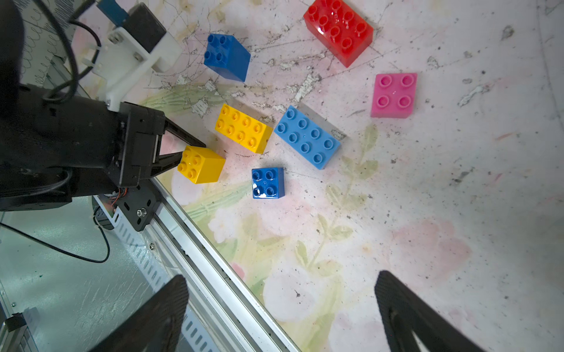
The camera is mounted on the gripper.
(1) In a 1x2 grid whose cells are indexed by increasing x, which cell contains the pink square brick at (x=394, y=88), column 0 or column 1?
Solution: column 1
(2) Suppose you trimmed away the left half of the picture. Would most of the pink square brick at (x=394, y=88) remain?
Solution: yes
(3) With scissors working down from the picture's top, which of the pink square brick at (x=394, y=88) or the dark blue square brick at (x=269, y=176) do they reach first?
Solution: the pink square brick
